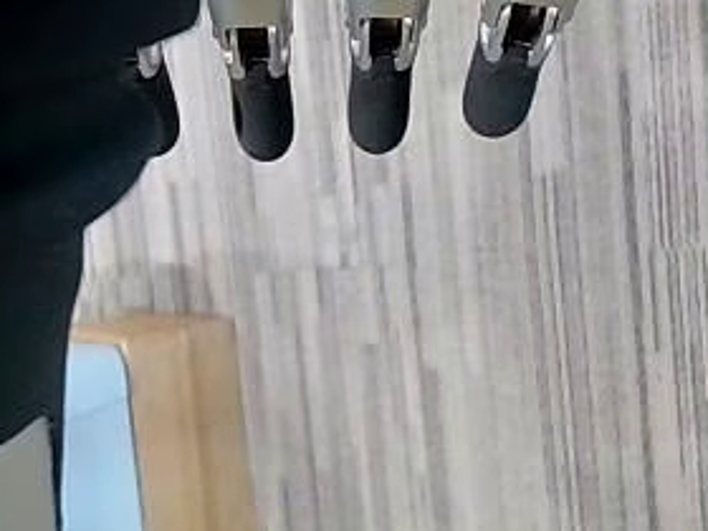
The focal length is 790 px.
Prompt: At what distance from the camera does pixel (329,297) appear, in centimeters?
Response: 78.0 cm

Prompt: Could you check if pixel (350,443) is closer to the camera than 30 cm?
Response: no

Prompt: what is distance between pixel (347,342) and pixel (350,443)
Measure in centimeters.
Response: 10.9 cm

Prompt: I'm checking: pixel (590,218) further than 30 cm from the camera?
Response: yes

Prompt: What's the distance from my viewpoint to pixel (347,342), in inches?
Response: 30.7 in

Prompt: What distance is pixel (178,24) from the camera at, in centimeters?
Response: 6.5 cm

